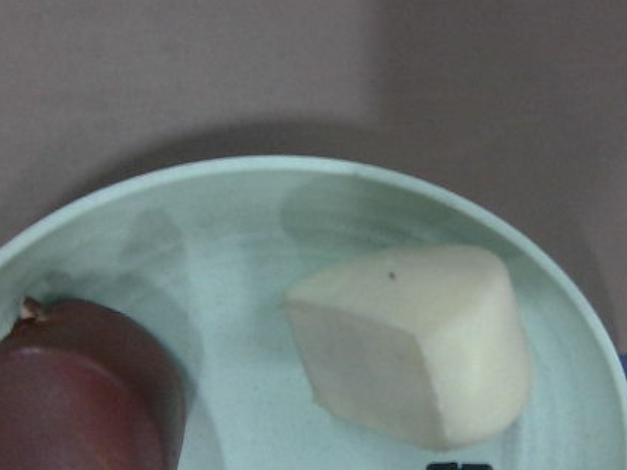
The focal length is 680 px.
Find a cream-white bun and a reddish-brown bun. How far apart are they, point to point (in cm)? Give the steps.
Cream-white bun: pixel (407, 349), depth ≈ 15.6 cm
Reddish-brown bun: pixel (72, 453), depth ≈ 15.2 cm
Offset in the image plane ≈ 7.9 cm
Depth offset = 15.6 - 15.2 = 0.4 cm
Distance = √(offset in the image plane² + depth offset²) = √(7.9² + 0.4²) = 7.9 cm
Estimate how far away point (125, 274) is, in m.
0.175
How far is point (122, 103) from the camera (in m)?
0.168
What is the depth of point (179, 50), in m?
0.166
